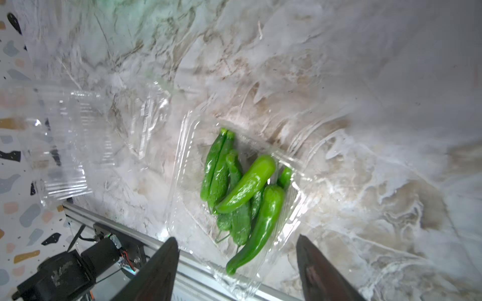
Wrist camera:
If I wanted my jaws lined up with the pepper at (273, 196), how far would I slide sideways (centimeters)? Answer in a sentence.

The sideways correction needed to align the end effector with the pepper at (273, 196) is 3.5 centimeters right.

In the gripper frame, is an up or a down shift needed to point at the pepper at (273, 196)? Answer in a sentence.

To aim directly at the pepper at (273, 196), the end effector must shift, in its own frame, down.

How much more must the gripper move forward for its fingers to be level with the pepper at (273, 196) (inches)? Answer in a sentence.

Projected onto the approach axis, the distance from the fingertips to the pepper at (273, 196) comes to 2.8 inches.

